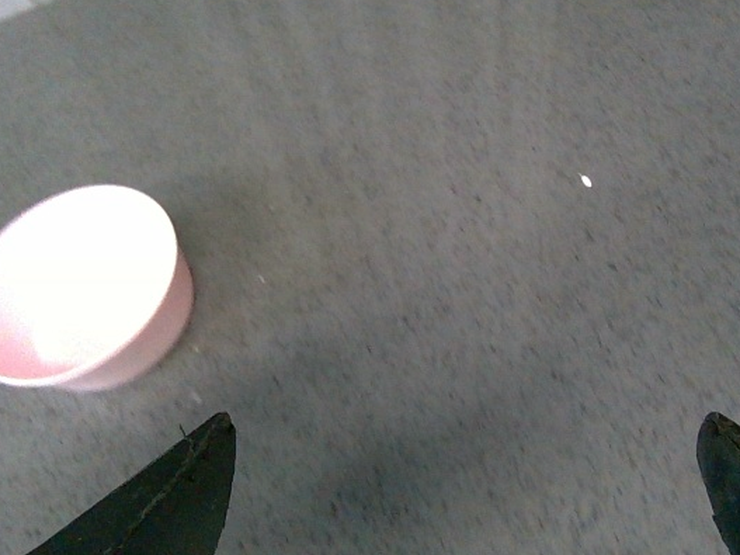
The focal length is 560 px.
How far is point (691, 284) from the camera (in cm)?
29.3
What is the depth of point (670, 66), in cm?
37.7
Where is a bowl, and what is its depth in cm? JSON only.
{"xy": [80, 288], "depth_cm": 32.2}
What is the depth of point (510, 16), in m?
0.43
